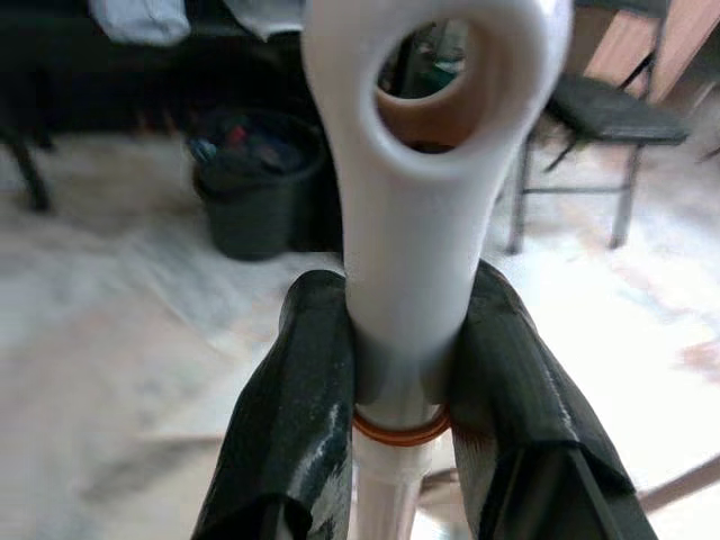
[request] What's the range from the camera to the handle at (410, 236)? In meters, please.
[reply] 0.063 meters.
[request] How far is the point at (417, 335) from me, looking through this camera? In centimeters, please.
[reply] 7.2 centimeters.
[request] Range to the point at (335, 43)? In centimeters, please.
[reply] 6.8 centimeters.
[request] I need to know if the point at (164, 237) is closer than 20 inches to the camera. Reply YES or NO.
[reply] NO.
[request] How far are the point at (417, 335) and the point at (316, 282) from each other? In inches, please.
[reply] 1.0 inches.
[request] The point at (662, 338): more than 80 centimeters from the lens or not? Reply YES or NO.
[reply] YES.
